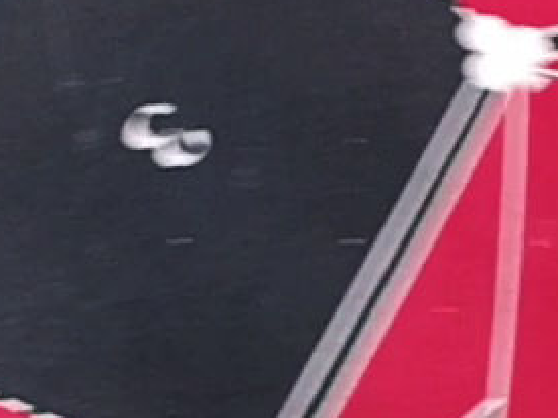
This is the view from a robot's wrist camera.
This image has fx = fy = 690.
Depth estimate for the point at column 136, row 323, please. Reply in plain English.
About 11.4 cm from the camera.
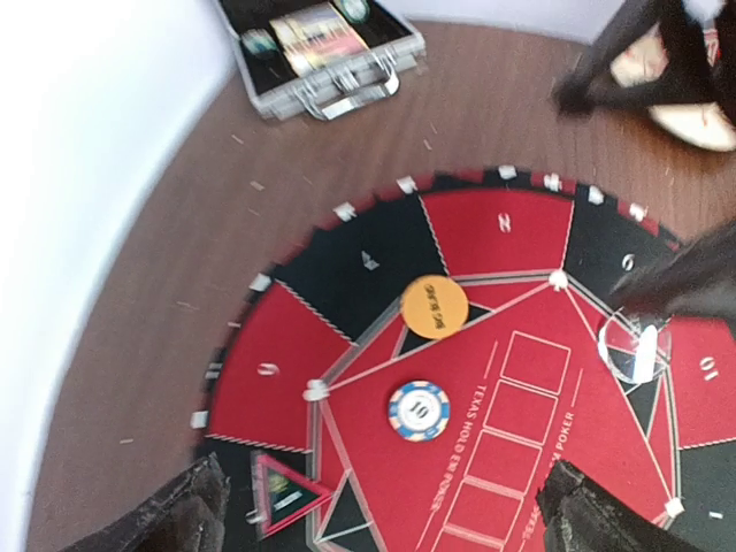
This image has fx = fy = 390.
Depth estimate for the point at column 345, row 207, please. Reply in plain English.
About 34.0 cm from the camera.
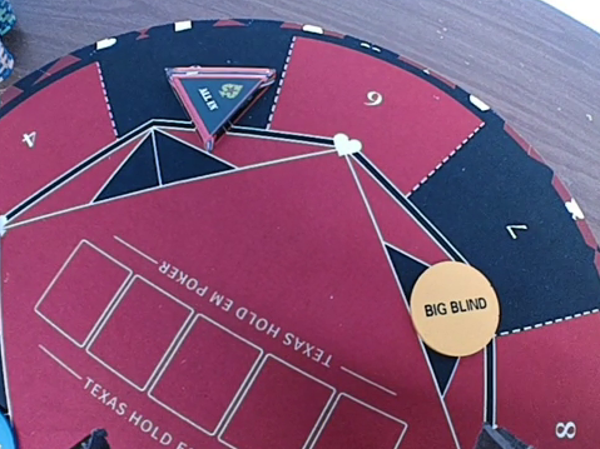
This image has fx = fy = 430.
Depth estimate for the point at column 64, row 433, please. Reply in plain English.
About 15.8 cm from the camera.
